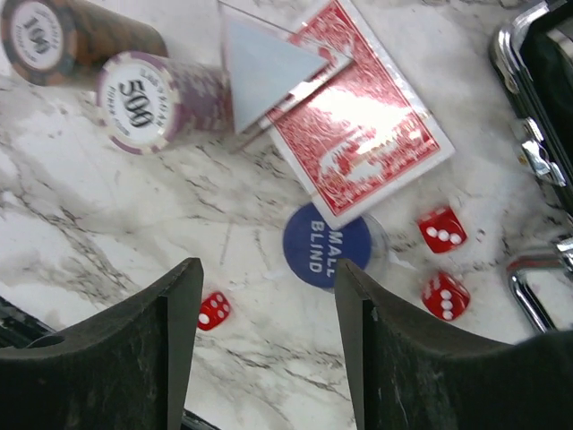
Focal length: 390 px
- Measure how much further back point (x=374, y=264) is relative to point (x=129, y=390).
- 13.5 cm
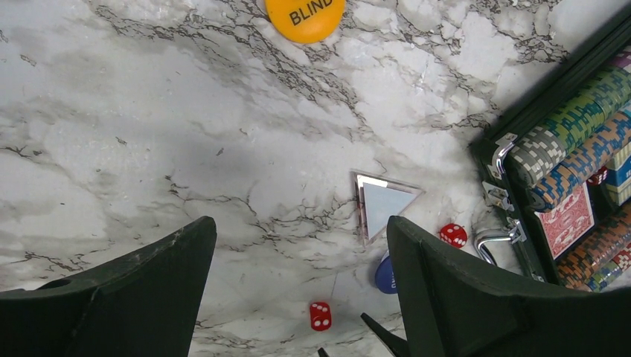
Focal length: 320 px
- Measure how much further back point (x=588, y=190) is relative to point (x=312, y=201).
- 8.3 cm
